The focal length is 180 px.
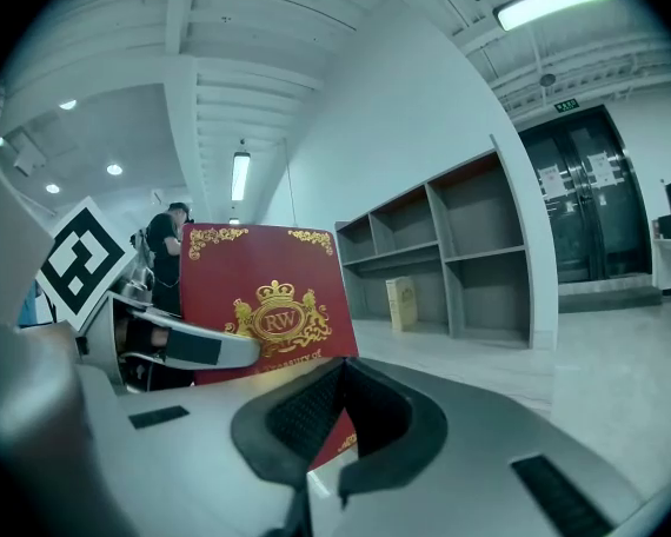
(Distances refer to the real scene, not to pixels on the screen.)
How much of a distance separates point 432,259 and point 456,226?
6.41 inches

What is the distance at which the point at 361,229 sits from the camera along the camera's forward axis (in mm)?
1022

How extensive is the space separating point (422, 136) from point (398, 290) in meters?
0.696

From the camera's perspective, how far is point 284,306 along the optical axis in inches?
6.81

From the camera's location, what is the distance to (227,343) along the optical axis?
12.0 centimetres

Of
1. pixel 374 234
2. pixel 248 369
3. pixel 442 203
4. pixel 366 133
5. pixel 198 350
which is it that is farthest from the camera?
pixel 366 133

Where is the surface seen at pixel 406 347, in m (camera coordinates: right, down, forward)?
(0.233, 0.267, 0.535)

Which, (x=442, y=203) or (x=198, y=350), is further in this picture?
(x=442, y=203)

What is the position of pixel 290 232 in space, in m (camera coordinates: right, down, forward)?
(-0.052, -0.041, 0.201)

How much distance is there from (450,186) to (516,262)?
35.4 cm

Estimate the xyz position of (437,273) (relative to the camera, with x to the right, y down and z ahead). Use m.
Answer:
(0.420, 0.023, 0.665)

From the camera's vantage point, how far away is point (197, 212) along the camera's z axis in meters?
2.886

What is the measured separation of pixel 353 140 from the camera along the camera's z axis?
0.984 meters

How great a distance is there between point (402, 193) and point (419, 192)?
0.068 metres

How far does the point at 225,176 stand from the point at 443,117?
2928mm

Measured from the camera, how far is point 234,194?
2401mm

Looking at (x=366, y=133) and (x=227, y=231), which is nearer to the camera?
(x=227, y=231)

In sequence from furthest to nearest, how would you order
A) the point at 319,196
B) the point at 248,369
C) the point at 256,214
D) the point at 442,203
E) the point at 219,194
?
the point at 256,214 → the point at 219,194 → the point at 319,196 → the point at 442,203 → the point at 248,369

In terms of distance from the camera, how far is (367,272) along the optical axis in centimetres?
104.2

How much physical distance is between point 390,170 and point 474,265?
605 millimetres

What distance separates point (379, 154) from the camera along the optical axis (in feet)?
2.751

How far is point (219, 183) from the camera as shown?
8.113ft

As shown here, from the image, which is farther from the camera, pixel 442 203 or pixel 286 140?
pixel 286 140
